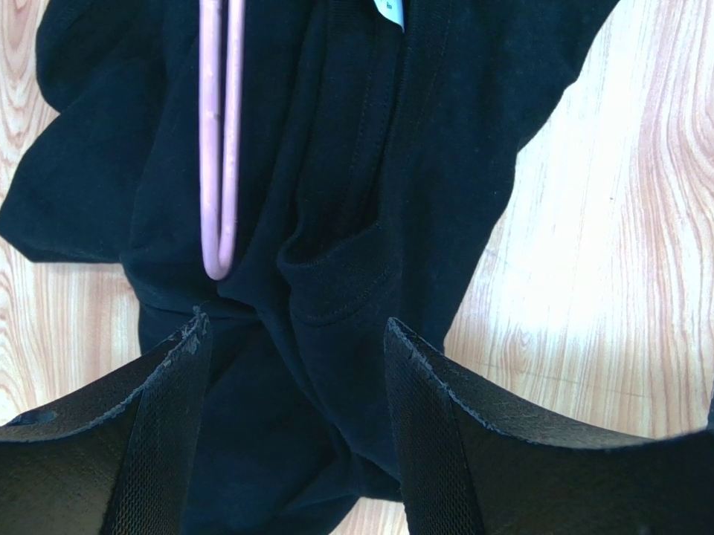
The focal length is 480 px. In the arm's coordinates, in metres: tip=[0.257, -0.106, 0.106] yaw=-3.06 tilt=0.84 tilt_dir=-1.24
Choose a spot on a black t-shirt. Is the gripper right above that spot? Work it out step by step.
Black t-shirt: pixel (391, 114)
Spot straight below the gripper: (305, 328)
Gap right in the image ≈ 0.024 m
Gap up in the image ≈ 0.072 m
Image right, in the arm's axes = (cos(yaw), sin(yaw)) = (cos(-3.06), sin(-3.06)) = (-0.997, -0.082)
Image up, in the arm's axes = (-sin(yaw), cos(yaw)) = (0.082, -0.997)
Move = gap right * image right + gap up * image up = 0.024 * (-0.997, -0.082) + 0.072 * (0.082, -0.997) = (-0.018, -0.074) m
Target = tip + move = (0.257, -0.106) + (-0.018, -0.074) = (0.239, -0.180) m
Length of the move = sqrt((-0.018)^2 + (-0.074)^2) = 0.076 m
Lined up (within 0.02 m)? 0.076 >= 0.02, so no
